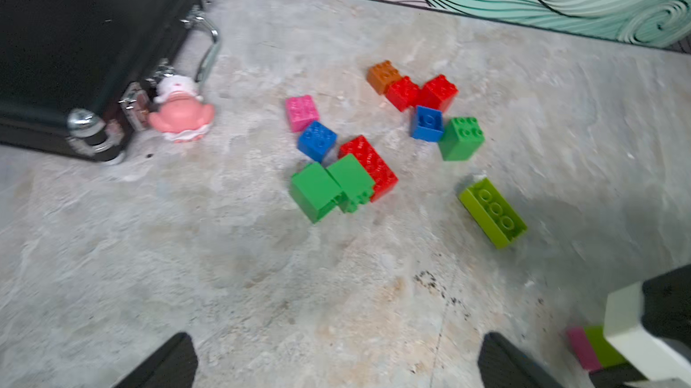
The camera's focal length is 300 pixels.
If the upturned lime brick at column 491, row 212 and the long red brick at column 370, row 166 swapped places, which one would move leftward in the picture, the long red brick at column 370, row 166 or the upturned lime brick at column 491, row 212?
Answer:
the upturned lime brick
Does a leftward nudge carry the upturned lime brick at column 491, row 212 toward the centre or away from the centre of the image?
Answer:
toward the centre
